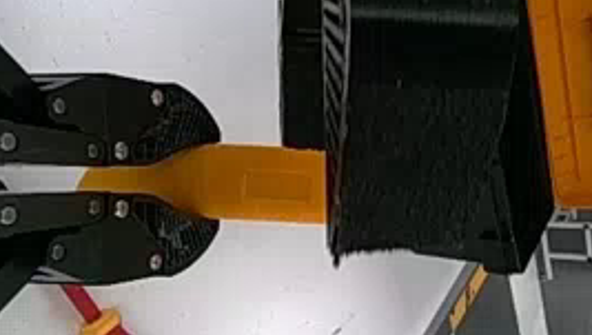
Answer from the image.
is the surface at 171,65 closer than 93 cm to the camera yes
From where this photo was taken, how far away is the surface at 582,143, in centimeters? 62.4 cm
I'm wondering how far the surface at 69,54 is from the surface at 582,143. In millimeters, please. 617 mm
